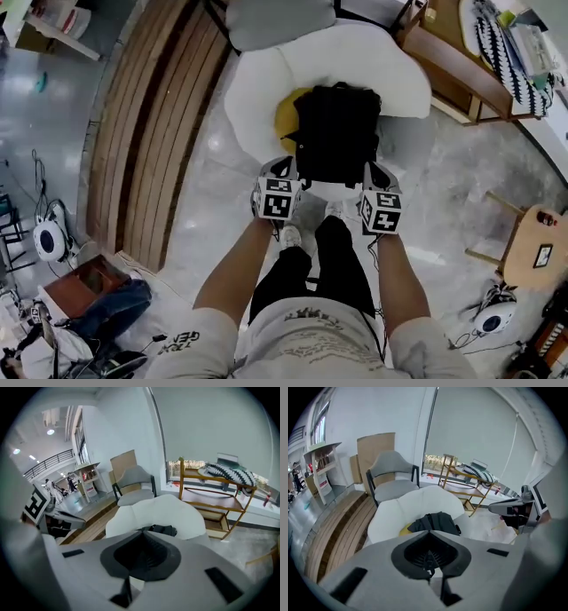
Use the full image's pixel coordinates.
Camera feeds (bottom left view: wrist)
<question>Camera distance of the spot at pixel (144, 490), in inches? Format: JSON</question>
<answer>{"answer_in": 35.2}</answer>
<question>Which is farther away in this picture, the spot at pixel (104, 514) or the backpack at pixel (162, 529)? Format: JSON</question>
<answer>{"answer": "spot at pixel (104, 514)"}</answer>
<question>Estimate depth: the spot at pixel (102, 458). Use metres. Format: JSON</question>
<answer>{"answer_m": 1.341}</answer>
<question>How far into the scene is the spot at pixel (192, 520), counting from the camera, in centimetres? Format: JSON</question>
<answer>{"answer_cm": 40.1}</answer>
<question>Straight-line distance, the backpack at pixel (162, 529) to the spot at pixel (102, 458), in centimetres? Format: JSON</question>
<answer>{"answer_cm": 189.1}</answer>
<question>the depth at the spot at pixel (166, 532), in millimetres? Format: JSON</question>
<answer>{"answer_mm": 405}</answer>
